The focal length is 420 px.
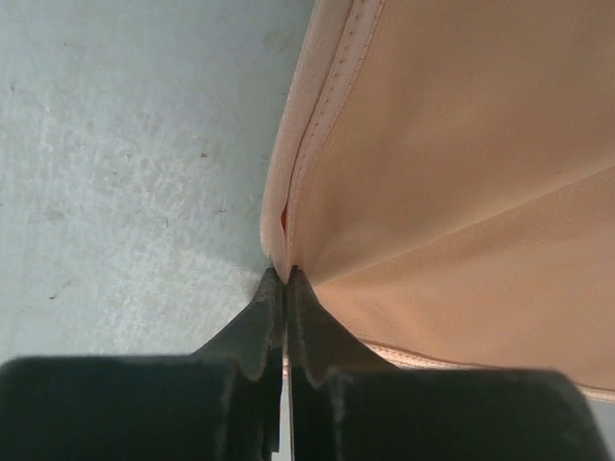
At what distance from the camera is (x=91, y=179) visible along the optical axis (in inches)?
4.99

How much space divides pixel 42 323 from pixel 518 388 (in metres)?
0.17

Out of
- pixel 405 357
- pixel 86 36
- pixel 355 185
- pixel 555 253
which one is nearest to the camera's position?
pixel 86 36

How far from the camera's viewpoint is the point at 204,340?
16.7cm

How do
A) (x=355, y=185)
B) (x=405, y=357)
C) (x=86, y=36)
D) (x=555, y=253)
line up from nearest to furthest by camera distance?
(x=86, y=36) → (x=355, y=185) → (x=555, y=253) → (x=405, y=357)

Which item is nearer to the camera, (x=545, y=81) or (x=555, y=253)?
(x=545, y=81)

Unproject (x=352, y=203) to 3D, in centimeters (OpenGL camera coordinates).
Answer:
(1.5, 0.9, -13.7)

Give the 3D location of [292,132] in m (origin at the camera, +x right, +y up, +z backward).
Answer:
(-0.004, 0.029, -0.121)

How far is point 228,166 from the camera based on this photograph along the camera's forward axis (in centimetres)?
12.9

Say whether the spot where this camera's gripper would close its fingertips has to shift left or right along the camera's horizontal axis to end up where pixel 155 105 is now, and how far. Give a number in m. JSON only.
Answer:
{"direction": "left", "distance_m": 0.036}

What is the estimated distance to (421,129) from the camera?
0.417ft

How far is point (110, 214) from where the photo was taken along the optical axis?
0.440ft

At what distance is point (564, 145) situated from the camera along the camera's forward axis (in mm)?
131

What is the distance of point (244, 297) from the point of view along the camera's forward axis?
0.16 m

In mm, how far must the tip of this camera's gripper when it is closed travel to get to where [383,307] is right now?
42

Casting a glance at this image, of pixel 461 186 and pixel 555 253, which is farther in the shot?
pixel 555 253

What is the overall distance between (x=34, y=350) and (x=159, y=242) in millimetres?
78

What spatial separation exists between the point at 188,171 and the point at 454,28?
0.09 metres

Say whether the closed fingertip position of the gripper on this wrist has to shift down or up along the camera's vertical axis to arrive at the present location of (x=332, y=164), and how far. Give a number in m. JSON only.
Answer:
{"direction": "up", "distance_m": 0.038}

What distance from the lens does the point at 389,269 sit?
0.15 meters

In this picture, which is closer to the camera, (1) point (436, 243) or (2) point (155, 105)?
(2) point (155, 105)

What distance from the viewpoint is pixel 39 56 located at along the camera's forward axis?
108 millimetres

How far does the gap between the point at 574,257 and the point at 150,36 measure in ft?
0.53

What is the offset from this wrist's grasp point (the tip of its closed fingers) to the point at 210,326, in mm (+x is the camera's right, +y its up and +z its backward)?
(-30, -21, -14)

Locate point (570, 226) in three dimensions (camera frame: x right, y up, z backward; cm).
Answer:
(9.3, 0.2, -14.9)

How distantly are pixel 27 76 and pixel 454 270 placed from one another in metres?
0.15

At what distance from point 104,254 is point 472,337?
0.15 metres
